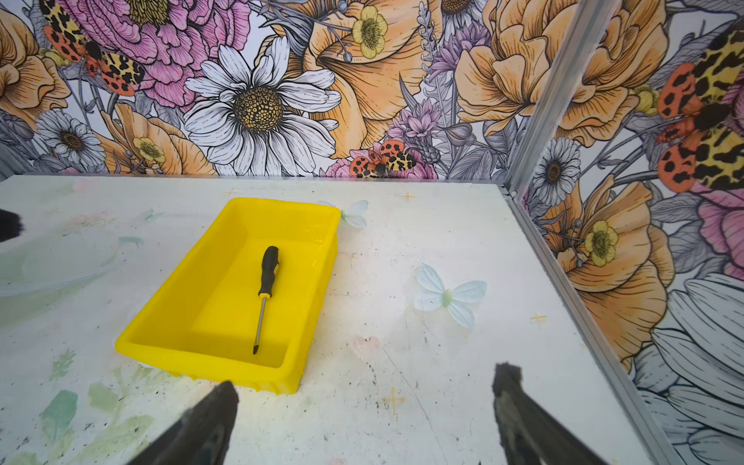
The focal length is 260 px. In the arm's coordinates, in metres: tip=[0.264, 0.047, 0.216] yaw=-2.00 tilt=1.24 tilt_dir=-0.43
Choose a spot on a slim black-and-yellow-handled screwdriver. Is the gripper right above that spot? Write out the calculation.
Slim black-and-yellow-handled screwdriver: pixel (269, 265)
Spot straight below the gripper: below the image
Error right in the image ≈ -0.135 m
Error up in the image ≈ 0.215 m
Image right, in the arm's axes = (cos(yaw), sin(yaw)) = (cos(-2.00), sin(-2.00)) = (-0.416, -0.909)
Image up, in the arm's axes = (-sin(yaw), cos(yaw)) = (0.909, -0.416)
Move = error right × image right + error up × image up = -0.135 × (-0.416, -0.909) + 0.215 × (0.909, -0.416) = (0.252, 0.033) m
Target = tip + move = (0.264, 0.047) + (0.252, 0.033) = (0.516, 0.080) m
Distance to move = √(0.252² + 0.033²) = 0.254 m
Lined up (within 0.02 m)? 0.254 ≥ 0.02, so no
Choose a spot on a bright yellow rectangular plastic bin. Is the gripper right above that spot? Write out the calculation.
Bright yellow rectangular plastic bin: pixel (189, 334)
Spot straight below the gripper: below the image
Error right in the image ≈ -0.219 m
Error up in the image ≈ 0.125 m
Image right, in the arm's axes = (cos(yaw), sin(yaw)) = (cos(-2.00), sin(-2.00)) = (-0.416, -0.909)
Image up, in the arm's axes = (-sin(yaw), cos(yaw)) = (0.909, -0.416)
Move = error right × image right + error up × image up = -0.219 × (-0.416, -0.909) + 0.125 × (0.909, -0.416) = (0.205, 0.147) m
Target = tip + move = (0.264, 0.047) + (0.205, 0.147) = (0.469, 0.194) m
Distance to move = √(0.205² + 0.147²) = 0.252 m
Lined up (within 0.02 m)? 0.252 ≥ 0.02, so no
